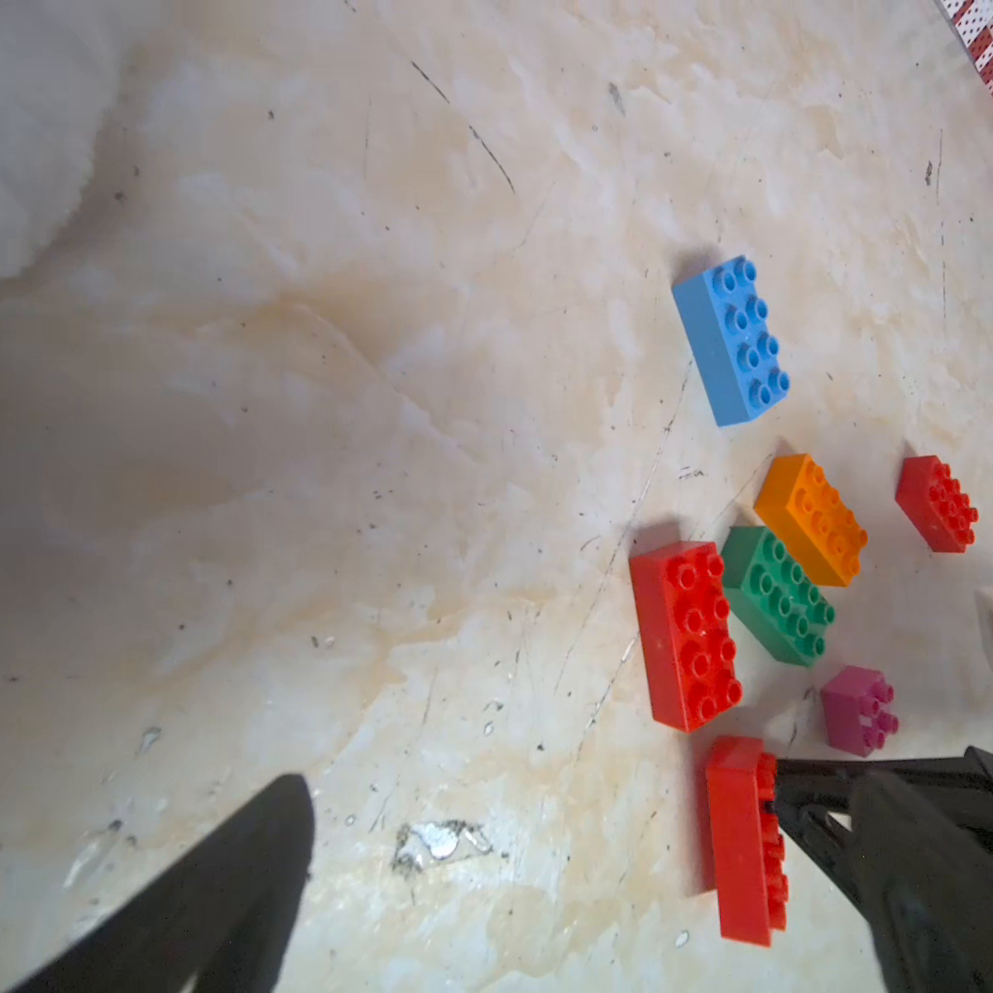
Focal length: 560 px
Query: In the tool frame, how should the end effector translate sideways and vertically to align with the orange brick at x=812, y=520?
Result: right 4.4 in, down 1.7 in
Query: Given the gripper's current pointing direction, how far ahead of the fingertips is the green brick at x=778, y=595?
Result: 5.4 in
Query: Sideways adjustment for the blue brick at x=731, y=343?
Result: right 2.6 in
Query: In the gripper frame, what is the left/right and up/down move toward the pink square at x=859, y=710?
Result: right 5.6 in, down 5.3 in
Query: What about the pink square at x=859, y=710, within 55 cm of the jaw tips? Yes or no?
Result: yes
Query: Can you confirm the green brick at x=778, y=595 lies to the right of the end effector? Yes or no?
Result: yes
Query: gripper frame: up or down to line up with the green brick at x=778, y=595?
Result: down
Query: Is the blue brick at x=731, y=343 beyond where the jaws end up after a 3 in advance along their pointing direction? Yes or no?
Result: yes
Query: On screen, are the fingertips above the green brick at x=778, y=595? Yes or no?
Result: no
